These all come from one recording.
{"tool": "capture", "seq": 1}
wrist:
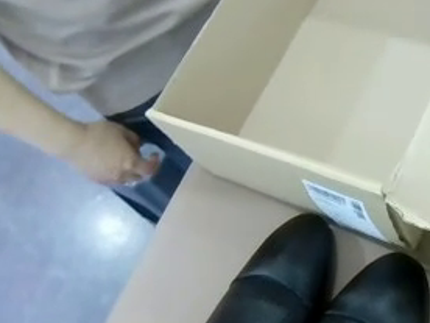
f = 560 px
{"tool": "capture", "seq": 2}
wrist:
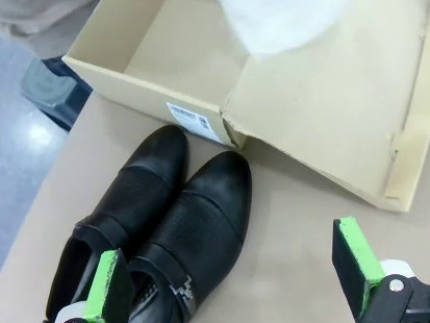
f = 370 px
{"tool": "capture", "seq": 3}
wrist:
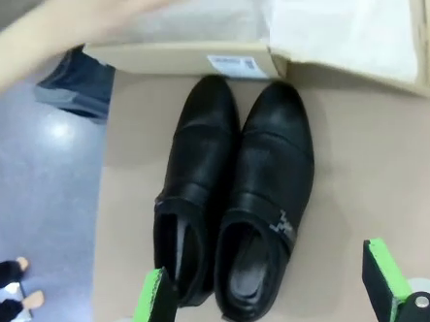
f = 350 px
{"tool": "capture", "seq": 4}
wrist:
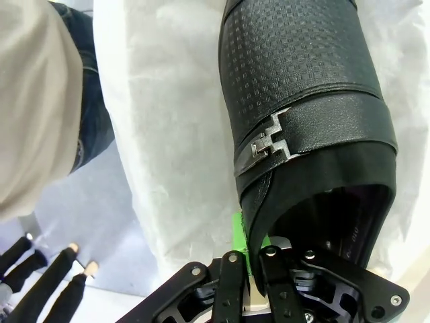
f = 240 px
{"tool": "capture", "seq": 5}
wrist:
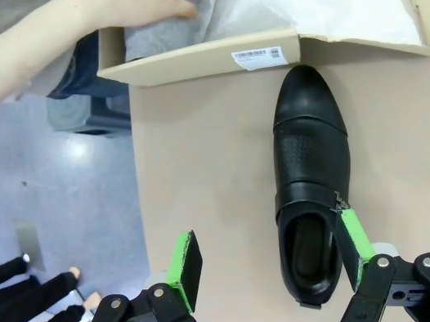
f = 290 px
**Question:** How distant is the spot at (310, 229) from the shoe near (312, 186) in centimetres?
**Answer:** 7.3 cm

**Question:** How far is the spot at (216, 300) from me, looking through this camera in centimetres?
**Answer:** 40.8 cm

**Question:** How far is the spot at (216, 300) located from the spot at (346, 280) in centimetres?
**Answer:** 19.1 cm

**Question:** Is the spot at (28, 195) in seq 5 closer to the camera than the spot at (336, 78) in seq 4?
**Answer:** no

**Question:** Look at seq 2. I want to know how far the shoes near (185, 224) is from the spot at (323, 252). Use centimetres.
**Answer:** 15.6 cm

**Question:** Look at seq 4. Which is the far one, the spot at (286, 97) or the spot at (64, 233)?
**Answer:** the spot at (64, 233)

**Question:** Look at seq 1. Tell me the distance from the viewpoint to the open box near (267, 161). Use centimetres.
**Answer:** 40.4 cm

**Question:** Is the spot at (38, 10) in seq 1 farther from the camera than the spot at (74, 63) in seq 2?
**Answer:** yes

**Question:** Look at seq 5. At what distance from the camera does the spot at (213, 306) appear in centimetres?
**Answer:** 41.1 cm

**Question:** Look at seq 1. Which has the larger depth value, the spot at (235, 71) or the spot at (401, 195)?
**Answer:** the spot at (235, 71)

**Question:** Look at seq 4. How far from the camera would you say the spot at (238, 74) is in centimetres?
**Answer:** 12.1 cm

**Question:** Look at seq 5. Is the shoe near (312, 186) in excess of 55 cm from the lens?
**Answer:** no

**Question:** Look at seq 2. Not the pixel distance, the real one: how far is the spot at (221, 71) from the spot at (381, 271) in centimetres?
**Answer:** 42.5 cm

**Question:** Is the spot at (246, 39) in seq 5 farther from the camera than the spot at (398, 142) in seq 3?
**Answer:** no

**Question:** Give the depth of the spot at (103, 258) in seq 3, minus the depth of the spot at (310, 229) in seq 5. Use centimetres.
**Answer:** 16.2 cm

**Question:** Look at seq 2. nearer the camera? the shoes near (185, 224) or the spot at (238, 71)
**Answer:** the shoes near (185, 224)

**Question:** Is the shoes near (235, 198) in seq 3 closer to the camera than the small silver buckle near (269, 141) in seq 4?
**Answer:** no

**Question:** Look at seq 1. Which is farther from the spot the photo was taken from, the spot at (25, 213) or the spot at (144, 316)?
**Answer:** the spot at (25, 213)

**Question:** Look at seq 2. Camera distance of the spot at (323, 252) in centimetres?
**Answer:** 40.0 cm

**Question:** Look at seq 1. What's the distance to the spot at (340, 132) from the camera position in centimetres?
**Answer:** 50.3 cm

